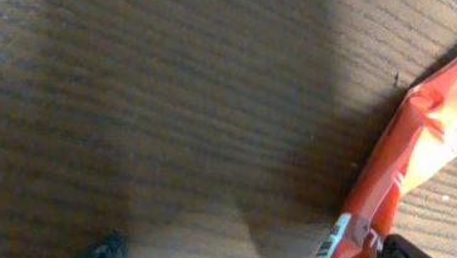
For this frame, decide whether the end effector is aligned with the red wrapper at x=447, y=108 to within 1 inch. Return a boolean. false
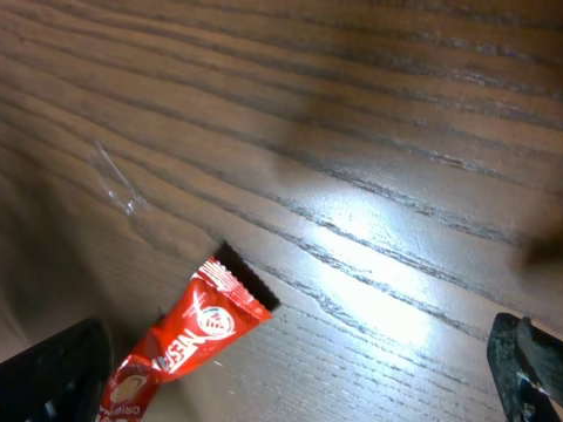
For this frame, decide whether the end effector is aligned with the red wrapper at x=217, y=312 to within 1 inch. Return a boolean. false
